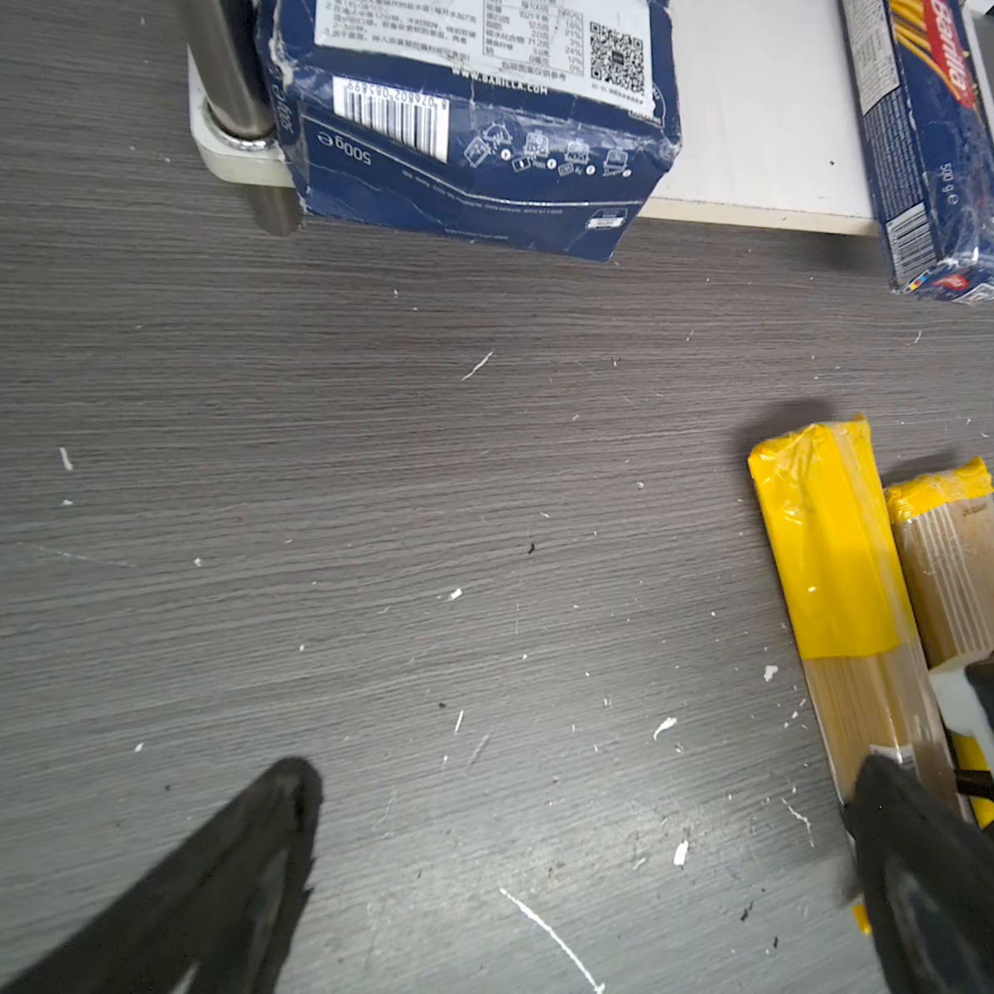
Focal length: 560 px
How far sideways must you move the gripper to be aligned with the wide blue Barilla pack at pixel x=467, y=118? Answer in meters. Probably 0.036 m to the left.
How far forward of the tool tip is the wide blue Barilla pack at pixel x=467, y=118, along the tool axis? Answer in meters. The wide blue Barilla pack at pixel x=467, y=118: 0.154 m.
vertical offset, wrist-cam image, gripper line to the wide blue Barilla pack at pixel x=467, y=118
Answer in meters. I'd say 0.105 m up.
